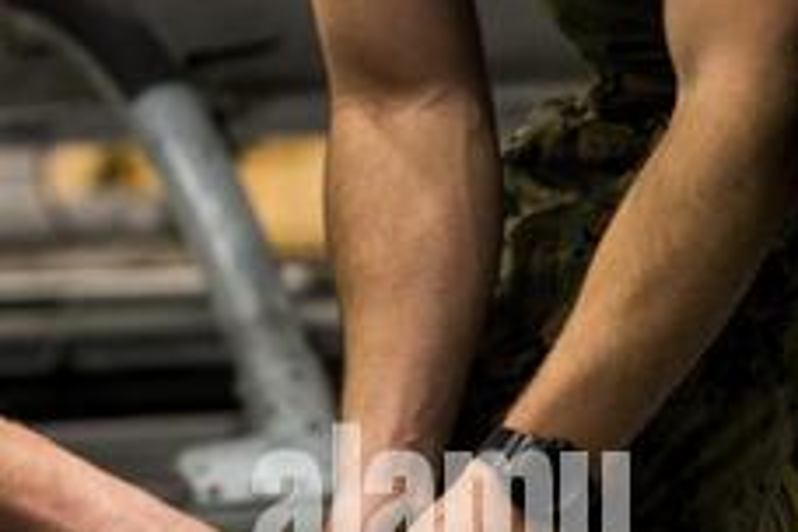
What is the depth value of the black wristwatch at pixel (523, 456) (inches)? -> Roughly 128.2 inches.
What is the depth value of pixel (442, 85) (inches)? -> Roughly 140.4 inches.
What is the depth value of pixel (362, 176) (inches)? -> Roughly 140.7 inches.
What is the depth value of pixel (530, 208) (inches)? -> Roughly 145.9 inches.
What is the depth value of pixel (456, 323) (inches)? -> Roughly 138.3 inches.
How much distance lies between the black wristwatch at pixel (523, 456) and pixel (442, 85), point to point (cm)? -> Roughly 43.5 centimeters.
